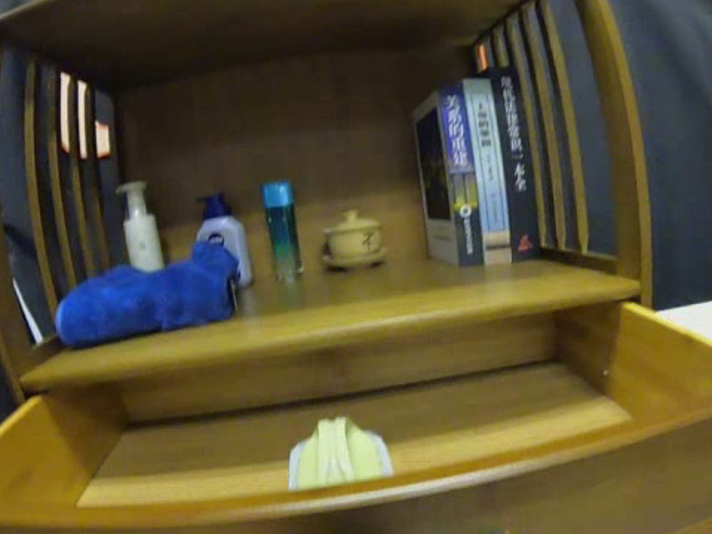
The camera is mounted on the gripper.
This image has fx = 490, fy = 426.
farthest of the spot at (444, 393) and the spot at (683, 292)	the spot at (683, 292)
the spot at (497, 159) → the spot at (543, 402) length	32 centimetres
measured depth of the spot at (708, 86)	94 centimetres
